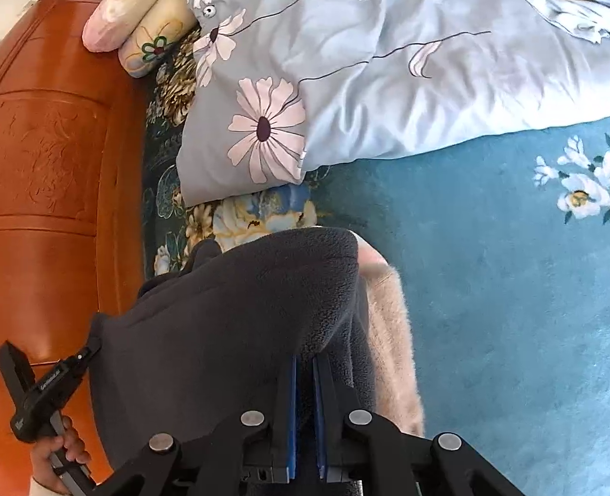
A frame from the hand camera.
[request] In terms of depth, which comes first from the camera: the point at x=416, y=245 or the point at x=308, y=189?
[reply] the point at x=416, y=245
[request] camera to the point at x=187, y=198 distance pls
No need to be exact.
[reply] 47cm
[request] The point at x=354, y=105 and the point at x=58, y=221: how much farther off is the second one? No need to be exact.
[reply] 19cm
